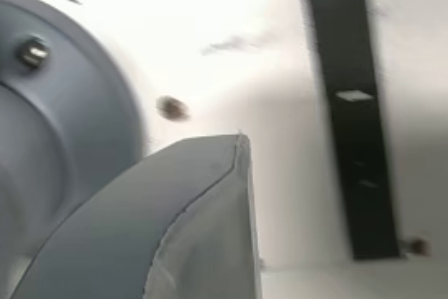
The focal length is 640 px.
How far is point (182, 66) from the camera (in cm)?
21.6
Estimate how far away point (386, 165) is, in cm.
22.4
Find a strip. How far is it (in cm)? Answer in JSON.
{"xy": [340, 36], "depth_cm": 20.3}
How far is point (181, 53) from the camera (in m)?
0.214
